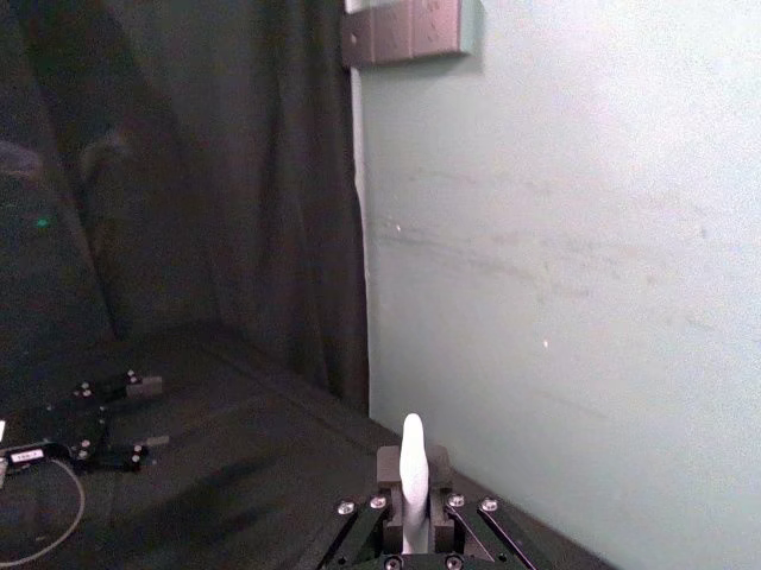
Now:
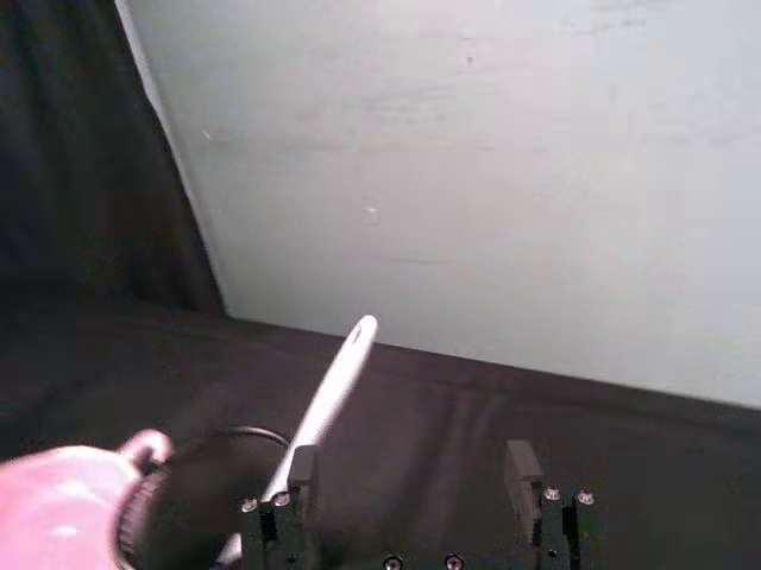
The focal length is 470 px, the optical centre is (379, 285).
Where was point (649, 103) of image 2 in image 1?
out of view
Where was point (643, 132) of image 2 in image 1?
out of view
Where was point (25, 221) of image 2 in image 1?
[229, 272]
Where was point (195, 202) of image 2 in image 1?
[368, 282]
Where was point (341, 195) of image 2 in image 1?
[517, 320]
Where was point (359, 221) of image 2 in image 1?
[529, 350]
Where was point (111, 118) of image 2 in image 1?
[321, 198]
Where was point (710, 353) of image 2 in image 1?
out of view
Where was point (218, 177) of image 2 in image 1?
[397, 267]
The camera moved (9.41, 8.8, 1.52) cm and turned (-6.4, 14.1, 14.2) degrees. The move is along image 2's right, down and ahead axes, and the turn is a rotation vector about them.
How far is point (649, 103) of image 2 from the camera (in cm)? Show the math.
Same point in image 1: out of view, so can't triangulate
Depth ≈ 54.0 cm
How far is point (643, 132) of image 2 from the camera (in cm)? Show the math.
Same point in image 1: out of view, so can't triangulate
Depth ≈ 55.6 cm
